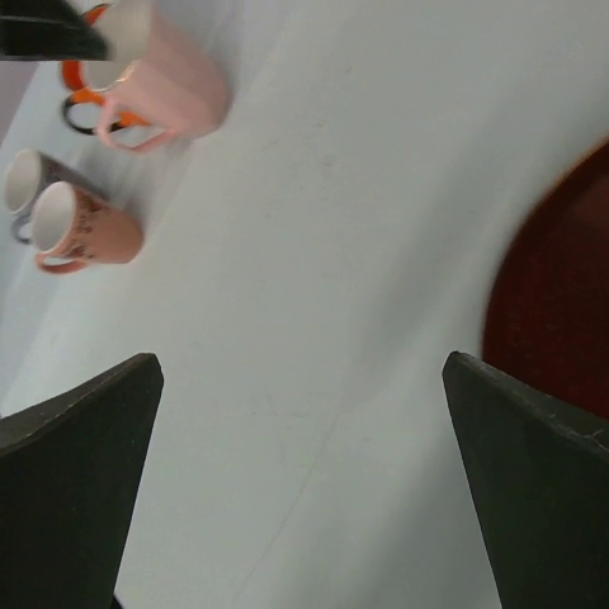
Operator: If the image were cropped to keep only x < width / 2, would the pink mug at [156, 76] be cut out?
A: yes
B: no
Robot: B
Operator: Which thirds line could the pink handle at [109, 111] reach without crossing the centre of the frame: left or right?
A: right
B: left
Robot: B
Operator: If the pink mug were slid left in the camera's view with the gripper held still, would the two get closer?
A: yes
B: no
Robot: B
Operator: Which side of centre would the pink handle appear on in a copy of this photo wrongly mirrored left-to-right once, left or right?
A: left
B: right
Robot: B
